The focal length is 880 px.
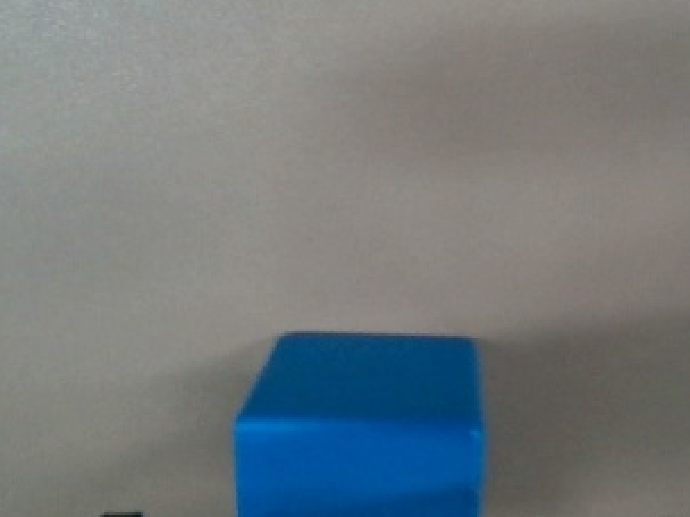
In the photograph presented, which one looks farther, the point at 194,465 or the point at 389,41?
the point at 194,465

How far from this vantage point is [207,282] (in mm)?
224

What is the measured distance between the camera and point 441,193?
0.692ft

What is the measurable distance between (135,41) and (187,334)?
0.072 m

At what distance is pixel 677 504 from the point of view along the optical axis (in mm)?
227

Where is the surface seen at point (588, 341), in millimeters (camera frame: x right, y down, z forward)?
(62, 21, 217)

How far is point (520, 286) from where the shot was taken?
0.215m

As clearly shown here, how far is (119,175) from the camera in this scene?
218mm

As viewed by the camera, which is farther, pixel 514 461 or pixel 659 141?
pixel 514 461

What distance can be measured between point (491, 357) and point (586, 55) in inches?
3.09

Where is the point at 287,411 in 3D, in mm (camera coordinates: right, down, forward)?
(-11, 31, 184)

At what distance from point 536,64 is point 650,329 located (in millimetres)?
73

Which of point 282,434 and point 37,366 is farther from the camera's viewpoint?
point 37,366

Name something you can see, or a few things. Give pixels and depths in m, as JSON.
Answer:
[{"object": "blue block", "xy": [364, 511], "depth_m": 0.183}]

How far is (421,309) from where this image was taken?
0.220m

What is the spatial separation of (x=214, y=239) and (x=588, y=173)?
9.2 cm

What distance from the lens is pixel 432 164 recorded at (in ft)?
0.686

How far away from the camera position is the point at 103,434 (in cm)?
23.8
